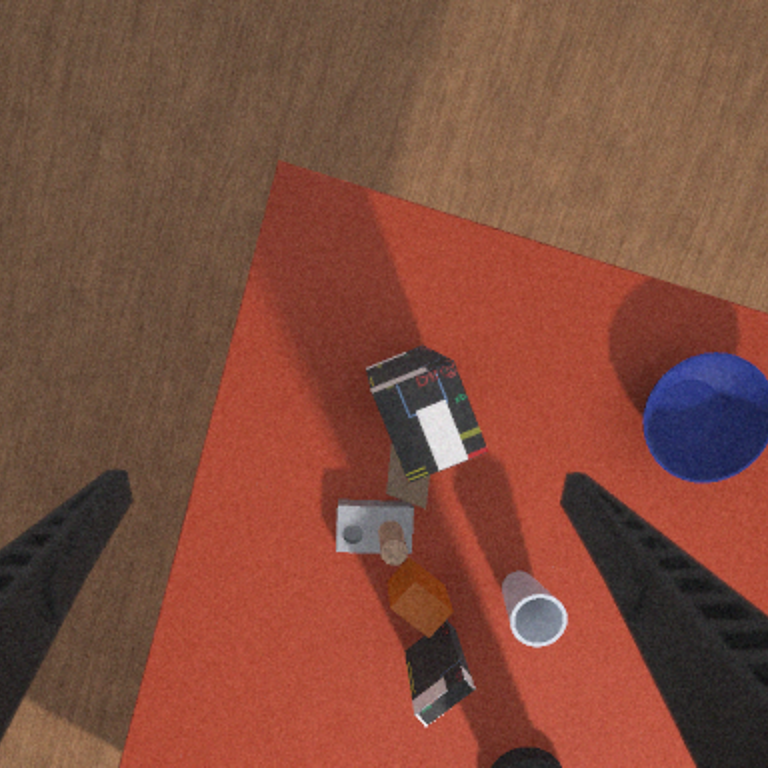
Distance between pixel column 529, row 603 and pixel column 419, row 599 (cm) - 13 cm
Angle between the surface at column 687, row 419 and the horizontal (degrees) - 0°
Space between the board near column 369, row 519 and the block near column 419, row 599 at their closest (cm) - 1 cm
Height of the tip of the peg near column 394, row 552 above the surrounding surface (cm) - 5 cm
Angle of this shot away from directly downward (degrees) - 9°
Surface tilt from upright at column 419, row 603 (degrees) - 89°
